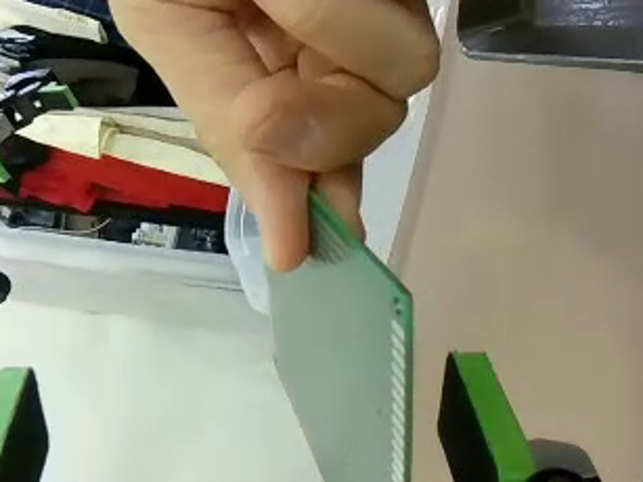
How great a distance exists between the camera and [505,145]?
1.558 ft

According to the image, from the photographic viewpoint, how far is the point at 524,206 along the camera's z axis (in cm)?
45.0

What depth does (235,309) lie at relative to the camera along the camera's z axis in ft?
6.747

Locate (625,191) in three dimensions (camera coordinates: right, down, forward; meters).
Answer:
(0.153, -0.022, 0.360)

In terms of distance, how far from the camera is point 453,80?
554 mm

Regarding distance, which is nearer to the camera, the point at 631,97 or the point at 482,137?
the point at 631,97

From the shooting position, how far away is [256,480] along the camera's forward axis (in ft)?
5.802

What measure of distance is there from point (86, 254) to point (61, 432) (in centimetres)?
60.6

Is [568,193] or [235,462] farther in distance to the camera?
[235,462]

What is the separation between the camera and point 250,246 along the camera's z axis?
2.335 feet

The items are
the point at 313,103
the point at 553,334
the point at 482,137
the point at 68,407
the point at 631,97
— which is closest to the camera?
the point at 313,103

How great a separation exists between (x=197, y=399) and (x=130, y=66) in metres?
0.824

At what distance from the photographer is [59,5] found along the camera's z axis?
158.4cm

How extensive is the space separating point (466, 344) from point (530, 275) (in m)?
0.082

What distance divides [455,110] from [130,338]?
1.455 m

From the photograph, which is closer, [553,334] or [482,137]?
[553,334]

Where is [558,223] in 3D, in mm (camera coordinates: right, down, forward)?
(133, -8, 413)

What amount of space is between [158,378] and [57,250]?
562mm

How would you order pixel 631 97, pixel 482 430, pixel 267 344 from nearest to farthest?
pixel 482 430, pixel 631 97, pixel 267 344

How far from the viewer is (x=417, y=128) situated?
58.9 cm

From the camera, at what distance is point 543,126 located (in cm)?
43.7

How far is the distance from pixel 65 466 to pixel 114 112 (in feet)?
2.808

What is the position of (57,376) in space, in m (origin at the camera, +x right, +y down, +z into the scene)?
(-0.631, 0.338, 1.746)
